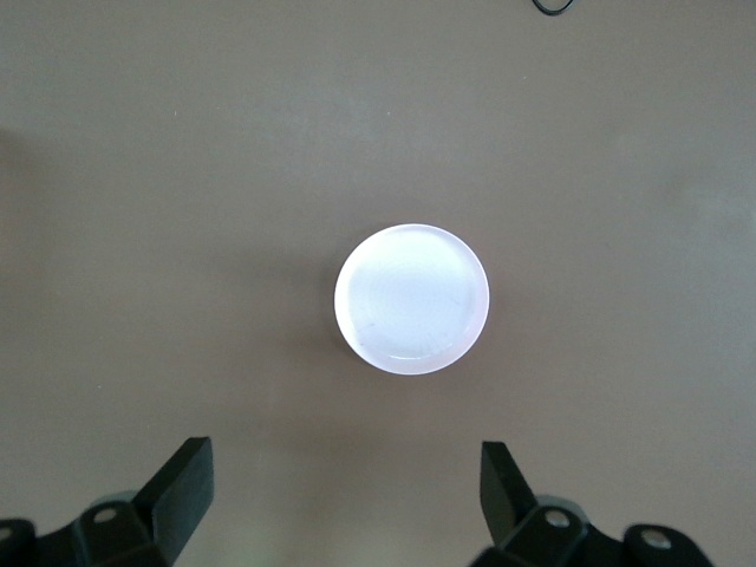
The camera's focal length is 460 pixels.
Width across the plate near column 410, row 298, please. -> 7.4 inches
